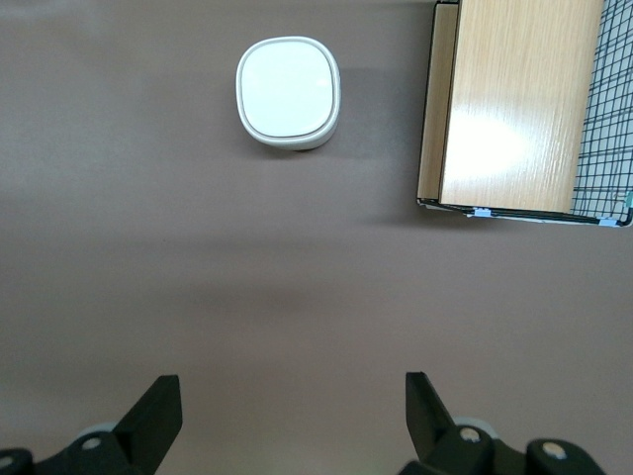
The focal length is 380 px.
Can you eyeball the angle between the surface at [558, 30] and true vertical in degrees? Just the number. 89
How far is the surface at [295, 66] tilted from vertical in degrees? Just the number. 88
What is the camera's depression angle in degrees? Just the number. 82
